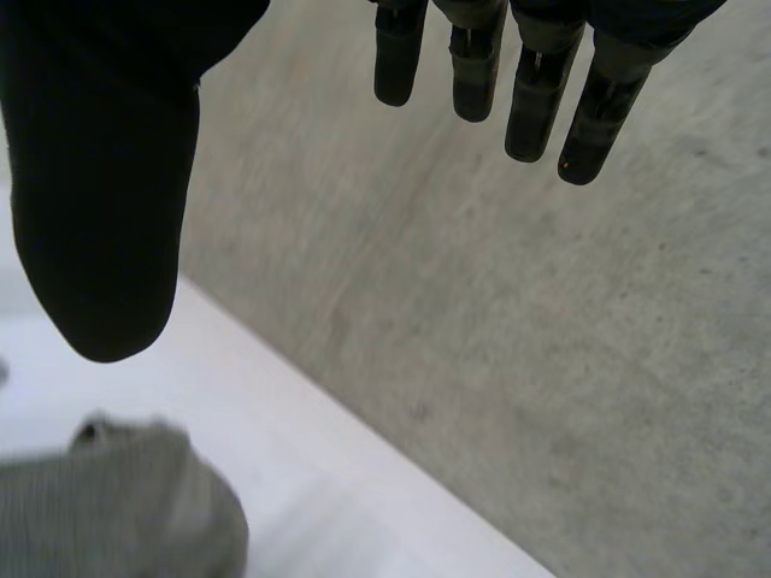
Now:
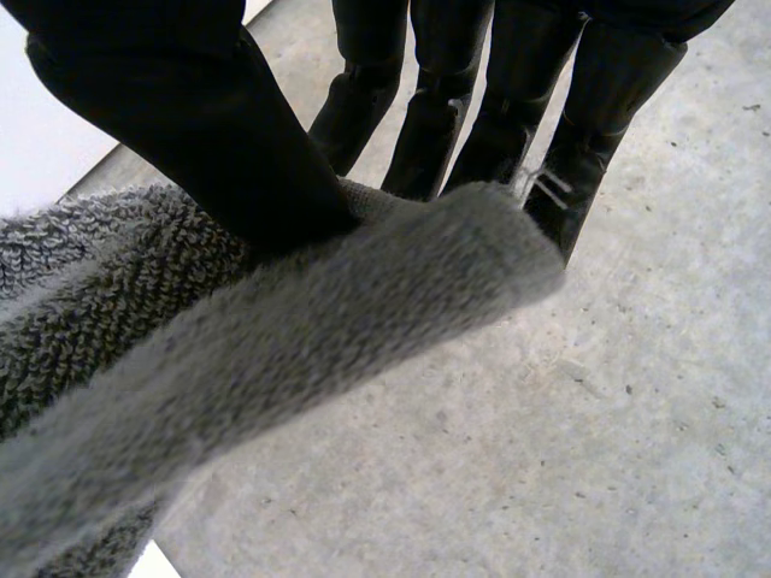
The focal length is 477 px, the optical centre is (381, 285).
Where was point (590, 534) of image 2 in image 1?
[718, 306]
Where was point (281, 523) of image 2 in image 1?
[406, 341]
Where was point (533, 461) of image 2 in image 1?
[651, 247]
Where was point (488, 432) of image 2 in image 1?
[599, 226]
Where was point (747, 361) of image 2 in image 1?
out of view
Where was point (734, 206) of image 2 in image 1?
out of view
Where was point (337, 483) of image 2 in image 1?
[452, 298]
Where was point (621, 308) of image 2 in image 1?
[754, 58]
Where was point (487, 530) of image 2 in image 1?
[607, 319]
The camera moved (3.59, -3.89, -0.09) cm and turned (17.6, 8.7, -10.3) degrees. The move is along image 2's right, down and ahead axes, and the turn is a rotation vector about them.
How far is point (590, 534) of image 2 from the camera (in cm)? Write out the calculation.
Match in image 1: (718, 306)
Lens distortion: small
Corrected for the turn = (718, 306) rotated by (-17.6, -8.7, 10.3) degrees = (619, 505)
Disparity in x = 619 - 590 = 29 px
Pixels from centre = 619 - 381 = 238 px
Depth = (focal length * move right - pixels from centre * move ahead) / disparity = (477 * 3.59 - 238 * (-0.09)) / 29 = (1712.43 - (-21.42)) / 29 = 1733.85 / 29 = 59.8 cm
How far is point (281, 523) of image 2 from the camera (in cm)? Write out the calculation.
Match in image 1: (406, 341)
Lens distortion: small
Corrected for the turn = (406, 341) rotated by (-17.6, -8.7, 10.3) degrees = (307, 498)
Disparity in x = 307 - 281 = 26 px
Pixels from centre = 307 - 381 = -74 px
Depth = (focal length * move right - pixels from centre * move ahead) / disparity = (477 * 3.59 - (-74) * (-0.09)) / 26 = (1712.43 - 6.66) / 26 = 1705.77 / 26 = 65.6 cm
